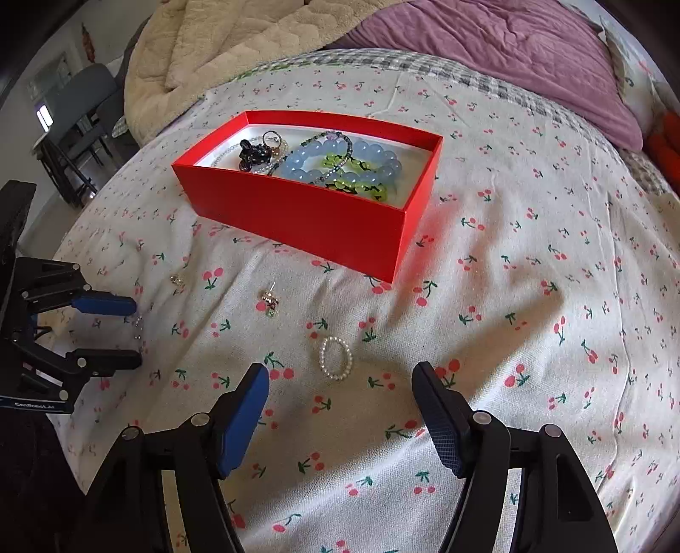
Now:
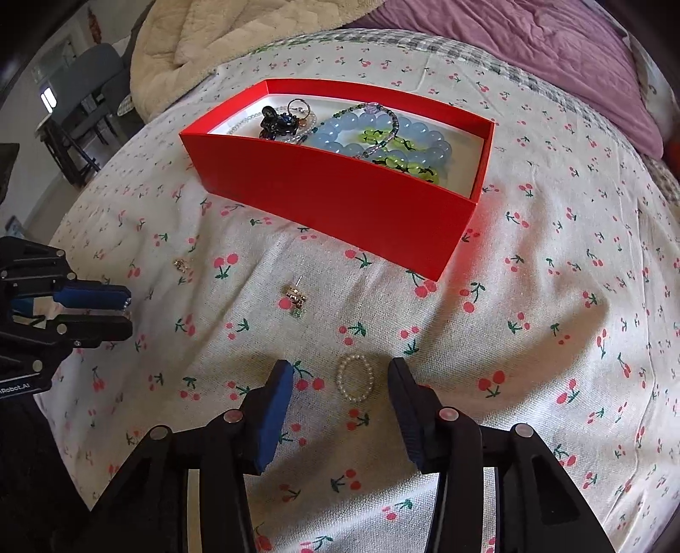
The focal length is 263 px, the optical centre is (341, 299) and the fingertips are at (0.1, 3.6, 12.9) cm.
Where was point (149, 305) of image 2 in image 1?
[150, 315]
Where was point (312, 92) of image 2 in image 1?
[285, 122]
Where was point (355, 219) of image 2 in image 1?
[315, 233]
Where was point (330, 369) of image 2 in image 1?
[298, 360]
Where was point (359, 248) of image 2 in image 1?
[324, 258]
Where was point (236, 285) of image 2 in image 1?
[220, 292]
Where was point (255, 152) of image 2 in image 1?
[234, 182]
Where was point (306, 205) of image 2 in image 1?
[278, 225]
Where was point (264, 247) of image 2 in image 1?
[243, 260]
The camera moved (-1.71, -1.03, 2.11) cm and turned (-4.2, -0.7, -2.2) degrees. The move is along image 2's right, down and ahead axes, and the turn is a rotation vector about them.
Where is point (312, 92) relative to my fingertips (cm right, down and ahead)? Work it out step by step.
Match in image 1: (285, 122)
Lens distortion: too large to triangulate
Depth by eye: about 14.9 cm
Right of the camera: about -2.2 cm
Down from the camera: about -15.3 cm
From the fingertips = (right, down, depth) - fingertips = (-2.2, -15.3, 14.9) - (0.1, 3.6, 12.9) = (-2.3, -18.9, 2.0) cm
Between the fingers? no
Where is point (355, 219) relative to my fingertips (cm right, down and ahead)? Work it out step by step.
Match in image 1: (315, 233)
Lens distortion: small
Without the rotation = (315, 233) rotated by (4.2, 0.7, 2.2) degrees = (321, 211)
Disparity in x = 321 - 355 = -34 px
Pixels from centre = 321 - 341 = -20 px
Depth = (focal length * move right - pixels from centre * move ahead) / disparity = (263 * (-1.71) - (-20) * 2.11) / (-34) = (-449.73 - (-42.2)) / (-34) = -407.53 / (-34) = 12.0 cm
Right of the camera: about 0.6 cm
Down from the camera: about -3.8 cm
From the fingertips = (right, down, depth) - fingertips = (0.6, -3.8, 12.0) - (0.1, 3.6, 12.9) = (0.5, -7.4, -0.9) cm
Between the fingers? no
